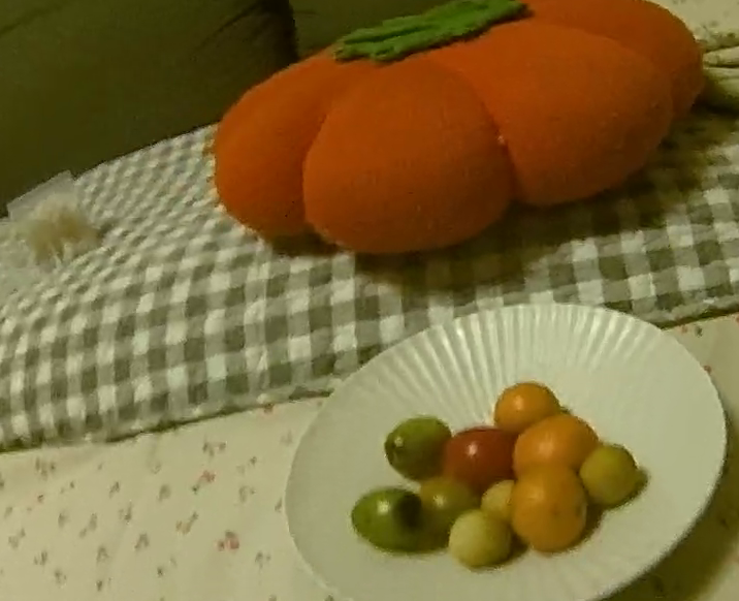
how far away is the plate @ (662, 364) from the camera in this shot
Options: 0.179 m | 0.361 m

0.361 m

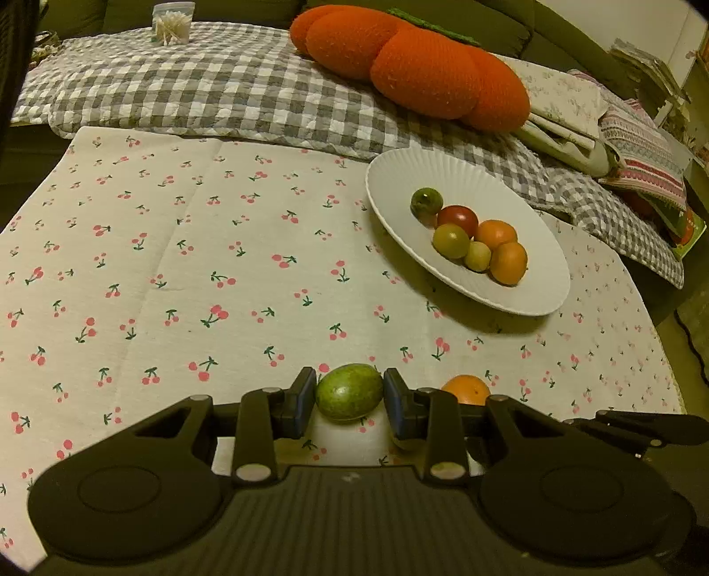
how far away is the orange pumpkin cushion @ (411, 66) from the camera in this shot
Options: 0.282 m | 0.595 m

0.282 m

